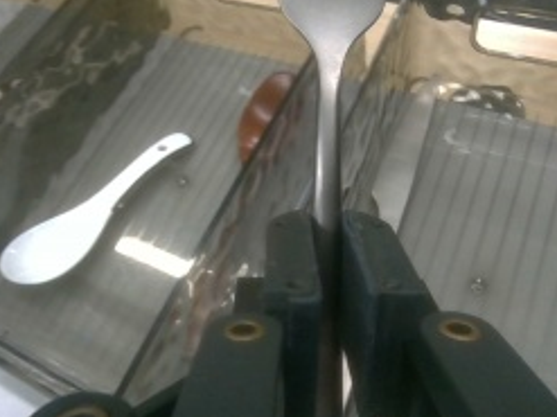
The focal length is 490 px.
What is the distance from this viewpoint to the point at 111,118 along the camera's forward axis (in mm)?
345

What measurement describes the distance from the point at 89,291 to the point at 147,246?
0.137 feet

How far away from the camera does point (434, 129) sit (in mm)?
296

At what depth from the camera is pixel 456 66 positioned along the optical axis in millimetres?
297

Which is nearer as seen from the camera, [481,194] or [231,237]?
[231,237]

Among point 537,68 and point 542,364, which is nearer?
point 542,364

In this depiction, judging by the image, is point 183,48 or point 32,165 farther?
point 183,48

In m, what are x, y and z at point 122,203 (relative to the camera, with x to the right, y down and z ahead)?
(-0.096, -0.003, 0.302)

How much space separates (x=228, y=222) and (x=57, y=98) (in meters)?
0.17

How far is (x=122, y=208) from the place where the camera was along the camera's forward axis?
1.008 feet

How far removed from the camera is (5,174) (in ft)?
0.95

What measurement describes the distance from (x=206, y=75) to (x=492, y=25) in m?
0.19

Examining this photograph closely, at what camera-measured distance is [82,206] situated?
0.975 feet

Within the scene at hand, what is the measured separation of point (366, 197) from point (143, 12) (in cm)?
20.9

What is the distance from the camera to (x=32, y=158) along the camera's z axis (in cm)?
30.3

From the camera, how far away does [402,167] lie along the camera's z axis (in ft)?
0.94

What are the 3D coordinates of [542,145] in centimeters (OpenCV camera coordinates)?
(15.1, -3.6, 28.0)
